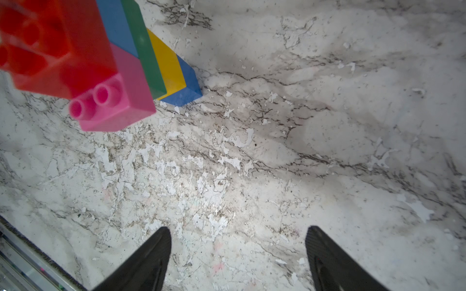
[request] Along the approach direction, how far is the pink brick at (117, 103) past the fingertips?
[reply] approximately 8 mm
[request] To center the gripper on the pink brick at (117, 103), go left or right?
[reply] left
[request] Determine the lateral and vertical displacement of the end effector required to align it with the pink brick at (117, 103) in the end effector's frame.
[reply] left: 52 mm, up: 71 mm
